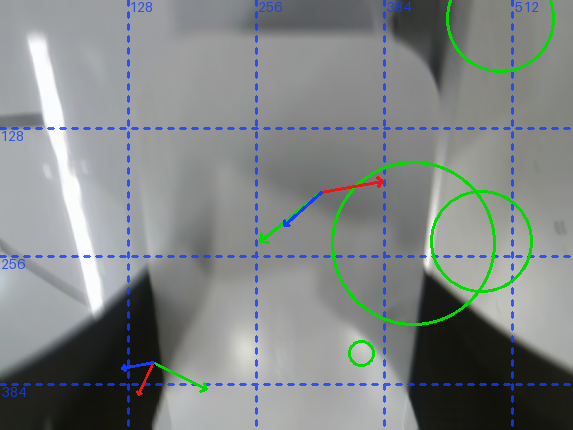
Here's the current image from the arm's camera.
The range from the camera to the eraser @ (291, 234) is 0.094 metres.
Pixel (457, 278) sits 0.148 metres from the camera.
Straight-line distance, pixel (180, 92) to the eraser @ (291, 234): 0.037 metres.
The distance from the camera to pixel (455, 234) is 0.140 metres.
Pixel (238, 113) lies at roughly 0.087 metres from the camera.
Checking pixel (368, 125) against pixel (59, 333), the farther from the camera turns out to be pixel (59, 333).
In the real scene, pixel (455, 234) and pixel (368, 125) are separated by 0.070 metres, point to point.
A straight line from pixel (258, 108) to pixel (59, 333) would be 0.146 metres long.
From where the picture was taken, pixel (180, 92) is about 0.086 metres away.
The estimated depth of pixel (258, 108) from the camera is 0.086 metres.
